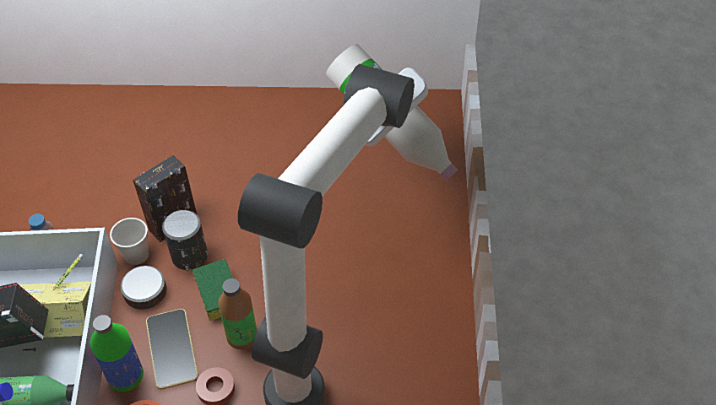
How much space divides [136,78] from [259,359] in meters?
0.936

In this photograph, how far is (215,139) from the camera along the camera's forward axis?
2021mm

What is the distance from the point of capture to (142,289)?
1.725 metres

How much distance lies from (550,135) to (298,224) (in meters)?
2.063

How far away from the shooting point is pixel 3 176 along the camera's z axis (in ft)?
6.426

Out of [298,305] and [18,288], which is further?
[18,288]

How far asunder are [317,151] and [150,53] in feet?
2.995

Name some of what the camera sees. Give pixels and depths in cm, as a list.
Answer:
- phone (171, 348): 167.2 cm

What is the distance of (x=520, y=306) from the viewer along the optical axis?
2.661m

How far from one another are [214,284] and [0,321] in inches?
15.39

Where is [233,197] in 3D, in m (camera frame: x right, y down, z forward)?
(-0.268, -0.012, 1.914)

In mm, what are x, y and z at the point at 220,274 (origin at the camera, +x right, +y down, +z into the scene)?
(-269, 141, 1743)

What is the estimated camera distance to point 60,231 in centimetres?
171.0

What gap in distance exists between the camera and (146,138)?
202.6 cm

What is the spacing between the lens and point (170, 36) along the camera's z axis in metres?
2.016

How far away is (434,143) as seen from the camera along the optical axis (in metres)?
1.678

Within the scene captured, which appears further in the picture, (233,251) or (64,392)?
(233,251)

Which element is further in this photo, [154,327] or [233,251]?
[233,251]
